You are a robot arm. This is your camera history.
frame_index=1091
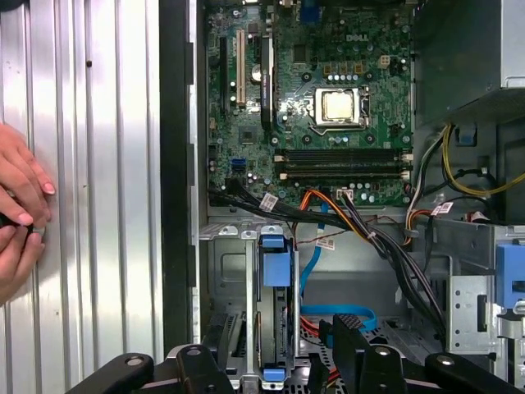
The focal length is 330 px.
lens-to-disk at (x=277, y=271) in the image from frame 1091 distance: 0.26 m
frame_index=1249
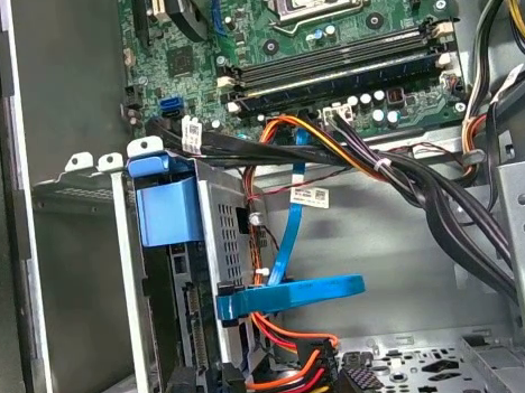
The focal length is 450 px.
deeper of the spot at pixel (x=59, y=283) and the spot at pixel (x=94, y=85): the spot at pixel (x=94, y=85)
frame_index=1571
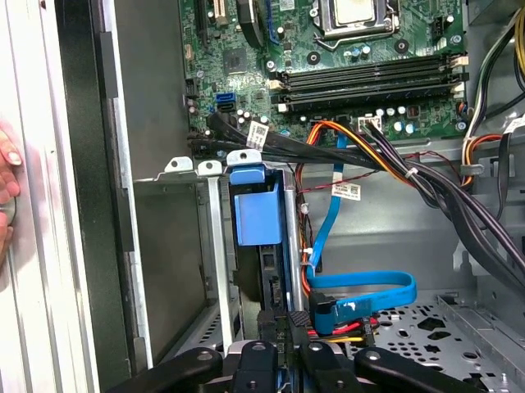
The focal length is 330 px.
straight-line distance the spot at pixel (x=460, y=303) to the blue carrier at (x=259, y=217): 0.24 m
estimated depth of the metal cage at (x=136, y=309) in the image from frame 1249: 0.20 m
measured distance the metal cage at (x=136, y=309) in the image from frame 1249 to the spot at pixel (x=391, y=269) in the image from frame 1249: 0.20 m
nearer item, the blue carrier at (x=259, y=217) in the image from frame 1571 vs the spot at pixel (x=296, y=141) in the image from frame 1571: the blue carrier at (x=259, y=217) in the image from frame 1571
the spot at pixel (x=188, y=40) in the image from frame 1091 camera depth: 0.24 m
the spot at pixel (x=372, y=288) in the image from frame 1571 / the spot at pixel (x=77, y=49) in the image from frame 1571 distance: 0.29 m
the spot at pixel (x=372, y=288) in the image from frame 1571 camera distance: 0.31 m
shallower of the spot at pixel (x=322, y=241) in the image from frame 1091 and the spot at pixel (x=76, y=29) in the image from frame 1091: the spot at pixel (x=322, y=241) in the image from frame 1091
